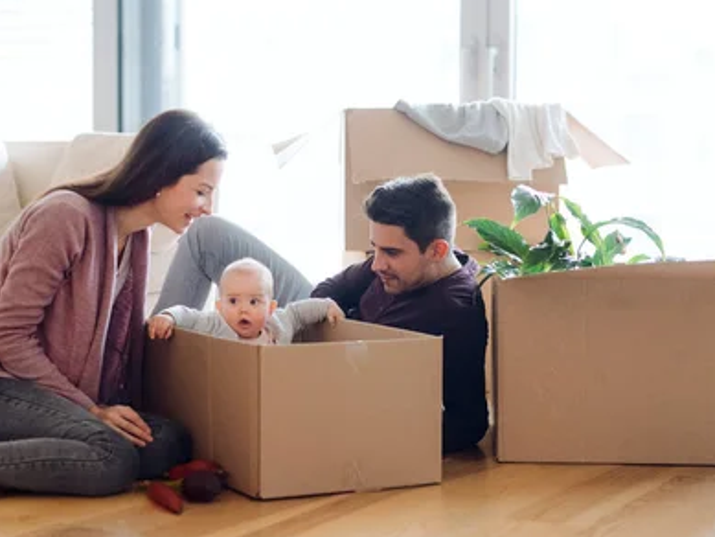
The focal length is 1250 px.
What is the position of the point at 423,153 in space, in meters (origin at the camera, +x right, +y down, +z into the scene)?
(0.17, -0.30, 3.23)

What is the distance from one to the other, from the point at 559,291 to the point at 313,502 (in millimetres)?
665

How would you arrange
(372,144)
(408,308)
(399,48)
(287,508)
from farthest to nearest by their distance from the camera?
(399,48) → (372,144) → (408,308) → (287,508)

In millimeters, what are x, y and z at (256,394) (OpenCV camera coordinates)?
(-174, 216, 2143)

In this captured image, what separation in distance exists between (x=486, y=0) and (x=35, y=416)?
99.0 inches

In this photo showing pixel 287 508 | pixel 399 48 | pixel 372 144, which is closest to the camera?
pixel 287 508

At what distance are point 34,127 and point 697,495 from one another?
3.38 m

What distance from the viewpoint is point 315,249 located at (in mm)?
4200

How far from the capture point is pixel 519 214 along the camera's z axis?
2519mm

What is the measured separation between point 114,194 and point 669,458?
1.21m

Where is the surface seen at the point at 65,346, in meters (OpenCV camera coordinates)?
(-0.55, 0.15, 2.35)

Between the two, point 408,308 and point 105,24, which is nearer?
point 408,308

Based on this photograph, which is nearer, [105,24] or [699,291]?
[699,291]

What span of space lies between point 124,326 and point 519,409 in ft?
2.65

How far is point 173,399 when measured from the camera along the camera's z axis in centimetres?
249

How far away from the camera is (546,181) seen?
3267 mm

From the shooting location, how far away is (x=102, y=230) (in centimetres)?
234

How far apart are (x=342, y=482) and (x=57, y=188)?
2.58 feet

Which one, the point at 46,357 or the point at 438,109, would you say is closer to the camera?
the point at 46,357

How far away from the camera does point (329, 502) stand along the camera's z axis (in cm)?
219

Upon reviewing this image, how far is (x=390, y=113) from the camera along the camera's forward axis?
10.7 feet

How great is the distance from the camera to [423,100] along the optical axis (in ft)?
14.2

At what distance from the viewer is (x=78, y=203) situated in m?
2.32
